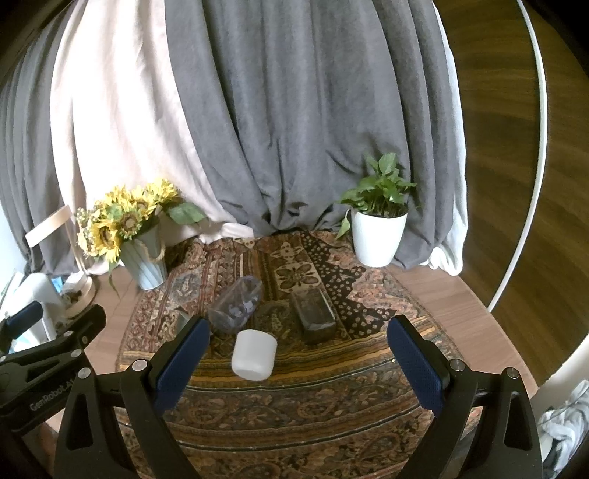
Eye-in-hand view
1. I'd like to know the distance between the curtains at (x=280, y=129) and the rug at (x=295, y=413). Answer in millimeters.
566
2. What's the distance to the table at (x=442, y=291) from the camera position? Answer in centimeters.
46.2
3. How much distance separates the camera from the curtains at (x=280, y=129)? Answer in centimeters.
48.2
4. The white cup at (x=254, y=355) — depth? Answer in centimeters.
30.3
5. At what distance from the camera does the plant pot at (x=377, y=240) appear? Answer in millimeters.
499
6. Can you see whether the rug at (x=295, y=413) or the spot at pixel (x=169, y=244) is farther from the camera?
spot at pixel (x=169, y=244)
